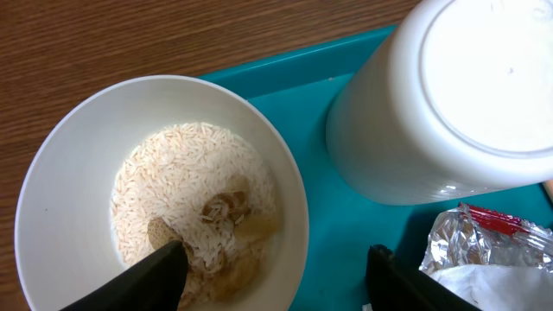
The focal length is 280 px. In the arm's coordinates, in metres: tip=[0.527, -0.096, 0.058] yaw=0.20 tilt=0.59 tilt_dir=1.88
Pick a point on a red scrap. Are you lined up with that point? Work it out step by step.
Red scrap: pixel (495, 221)
Going straight down, the gripper lands at: (281, 237)
Error right in the image ≈ 0.106 m
Error up in the image ≈ 0.007 m
Image right, in the arm's axes = (cos(yaw), sin(yaw)) = (cos(0.20), sin(0.20)) = (0.980, 0.199)
Image up, in the arm's axes = (-sin(yaw), cos(yaw)) = (-0.199, 0.980)
Move = error right × image right + error up × image up = 0.106 × (0.980, 0.199) + 0.007 × (-0.199, 0.980) = (0.102, 0.028) m
New position = tip + move = (0.527, -0.096) + (0.102, 0.028) = (0.629, -0.068) m
Distance to move = √(0.102² + 0.028²) = 0.106 m
Lined up (within 0.02 m)? 0.106 ≥ 0.02, so no
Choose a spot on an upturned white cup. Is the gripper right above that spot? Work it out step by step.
Upturned white cup: pixel (458, 96)
Going straight down, the gripper lands at: (281, 237)
Error right in the image ≈ 0.046 m
Error up in the image ≈ 0.044 m
Image right, in the arm's axes = (cos(yaw), sin(yaw)) = (cos(0.20), sin(0.20)) = (0.980, 0.199)
Image up, in the arm's axes = (-sin(yaw), cos(yaw)) = (-0.199, 0.980)
Move = error right × image right + error up × image up = 0.046 × (0.980, 0.199) + 0.044 × (-0.199, 0.980) = (0.036, 0.052) m
New position = tip + move = (0.527, -0.096) + (0.036, 0.052) = (0.563, -0.044) m
Distance to move = √(0.036² + 0.052²) = 0.063 m
Lined up (within 0.02 m)? 0.063 ≥ 0.02, so no
